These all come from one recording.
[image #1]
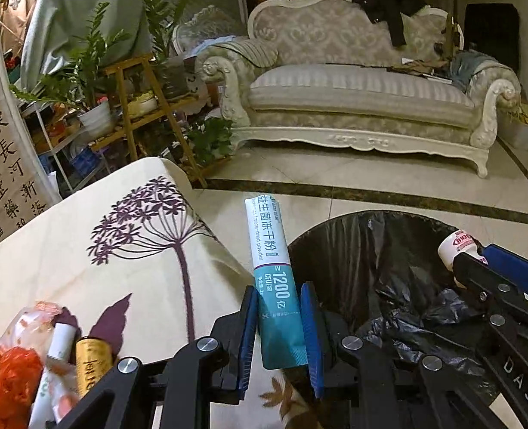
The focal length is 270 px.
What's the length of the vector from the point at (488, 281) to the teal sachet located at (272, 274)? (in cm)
approximately 11.0 cm
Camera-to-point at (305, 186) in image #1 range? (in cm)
approximately 130.7 cm
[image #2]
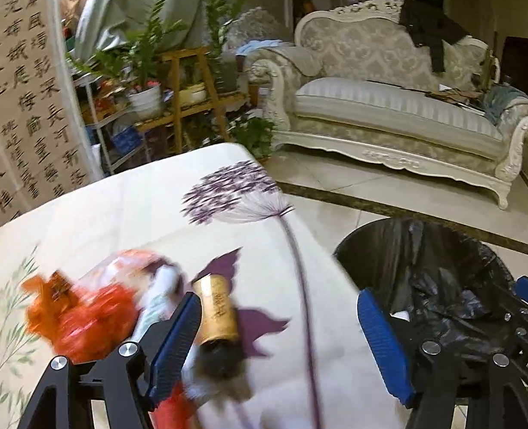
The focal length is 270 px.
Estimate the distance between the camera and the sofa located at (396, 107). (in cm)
approximately 119.3 cm
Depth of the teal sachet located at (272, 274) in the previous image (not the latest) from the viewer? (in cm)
approximately 12.3 cm
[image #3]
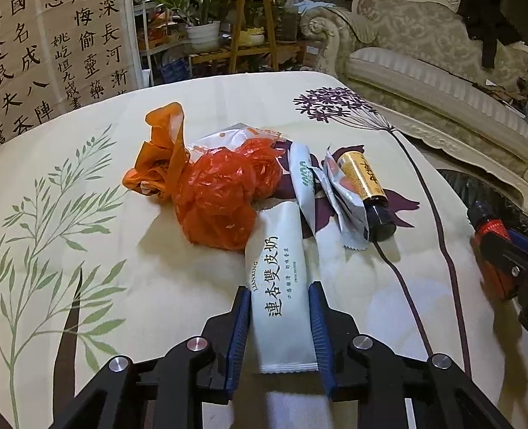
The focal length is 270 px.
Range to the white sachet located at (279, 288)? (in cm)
approximately 12.0 cm
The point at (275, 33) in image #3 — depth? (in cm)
approximately 105.4 cm
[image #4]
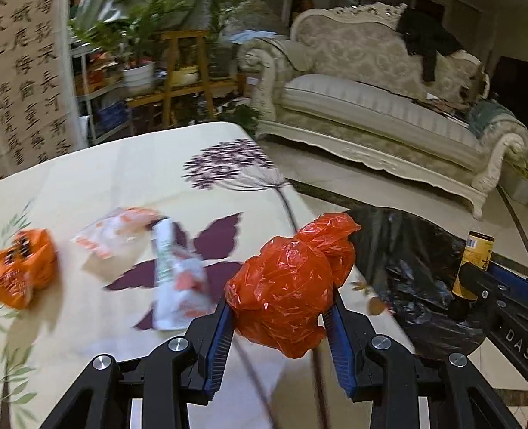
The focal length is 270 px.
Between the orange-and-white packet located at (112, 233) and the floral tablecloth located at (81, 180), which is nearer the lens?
the orange-and-white packet
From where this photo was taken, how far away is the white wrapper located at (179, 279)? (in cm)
approximately 16.5 cm
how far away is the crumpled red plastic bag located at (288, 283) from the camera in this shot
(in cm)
approximately 9.6 cm
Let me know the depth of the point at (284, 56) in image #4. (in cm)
approximately 135.5 cm
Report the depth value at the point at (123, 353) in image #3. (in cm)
approximately 10.9 cm
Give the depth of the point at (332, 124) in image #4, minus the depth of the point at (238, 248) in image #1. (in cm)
39.4 cm
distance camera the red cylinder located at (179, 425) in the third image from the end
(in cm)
approximately 10.1 cm
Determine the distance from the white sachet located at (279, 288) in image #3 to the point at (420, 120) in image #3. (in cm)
approximately 156.3 cm
